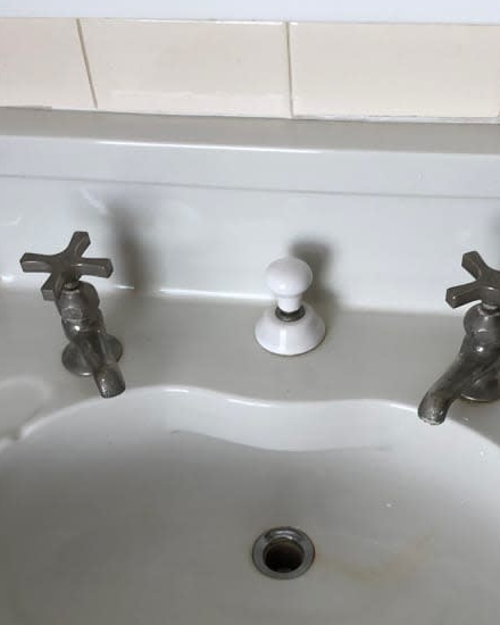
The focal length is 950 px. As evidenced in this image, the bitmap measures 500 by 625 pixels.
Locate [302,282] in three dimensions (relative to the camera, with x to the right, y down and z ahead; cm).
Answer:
(4, -2, 75)

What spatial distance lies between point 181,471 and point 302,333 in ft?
0.52

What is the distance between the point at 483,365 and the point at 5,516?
389mm

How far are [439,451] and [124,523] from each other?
27 centimetres

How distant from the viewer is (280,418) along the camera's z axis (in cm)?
76

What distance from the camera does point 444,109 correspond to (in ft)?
2.43

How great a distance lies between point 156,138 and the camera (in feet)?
2.51

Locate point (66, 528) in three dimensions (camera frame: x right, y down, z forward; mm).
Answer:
(-152, 179, 772)

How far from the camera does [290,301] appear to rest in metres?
0.78

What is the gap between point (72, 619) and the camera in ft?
2.36

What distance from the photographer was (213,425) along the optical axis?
0.79 metres

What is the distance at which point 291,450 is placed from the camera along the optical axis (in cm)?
79

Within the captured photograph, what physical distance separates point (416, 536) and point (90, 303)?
12.6 inches

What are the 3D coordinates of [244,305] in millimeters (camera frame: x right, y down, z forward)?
(-5, -6, 842)

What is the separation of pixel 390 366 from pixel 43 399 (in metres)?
0.29

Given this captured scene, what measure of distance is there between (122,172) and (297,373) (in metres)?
0.22

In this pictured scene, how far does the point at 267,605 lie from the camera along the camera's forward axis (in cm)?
75

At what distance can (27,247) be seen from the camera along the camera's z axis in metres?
0.85
